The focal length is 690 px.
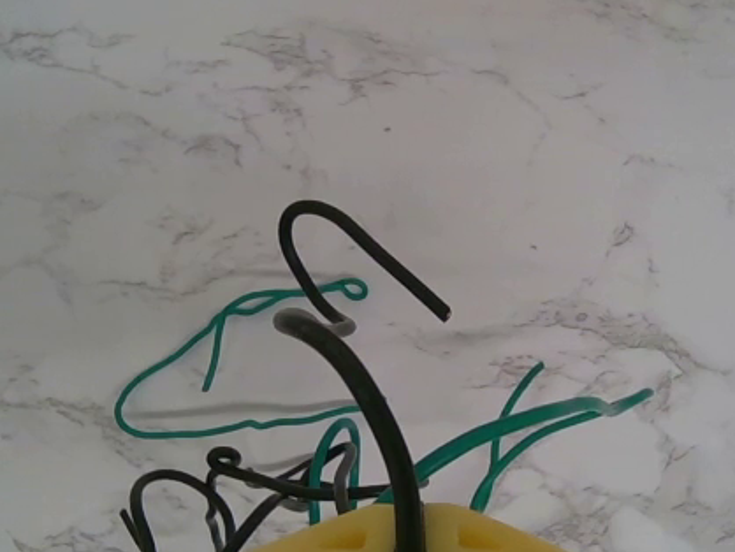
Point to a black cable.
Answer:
(357, 373)

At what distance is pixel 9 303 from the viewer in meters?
0.294

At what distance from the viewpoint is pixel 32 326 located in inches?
11.51

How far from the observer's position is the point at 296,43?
0.329 m

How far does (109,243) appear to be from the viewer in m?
0.302

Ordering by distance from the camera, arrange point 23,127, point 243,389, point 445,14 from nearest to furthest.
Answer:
point 243,389 → point 23,127 → point 445,14

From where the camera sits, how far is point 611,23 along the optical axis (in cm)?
33.9

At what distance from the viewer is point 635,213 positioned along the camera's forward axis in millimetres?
315

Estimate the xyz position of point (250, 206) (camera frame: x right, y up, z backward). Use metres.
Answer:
(-0.051, 0.030, -0.309)

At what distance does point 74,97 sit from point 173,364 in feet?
0.422

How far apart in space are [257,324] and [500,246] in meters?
0.113

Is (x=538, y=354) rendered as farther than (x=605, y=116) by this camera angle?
No

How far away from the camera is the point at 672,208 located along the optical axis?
0.317 metres

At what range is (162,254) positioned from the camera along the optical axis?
0.302 m

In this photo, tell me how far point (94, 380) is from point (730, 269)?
287 millimetres

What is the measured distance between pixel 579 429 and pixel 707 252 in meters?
0.105

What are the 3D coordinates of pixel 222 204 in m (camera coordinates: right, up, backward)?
(-0.063, 0.031, -0.308)

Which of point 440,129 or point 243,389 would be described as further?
point 440,129
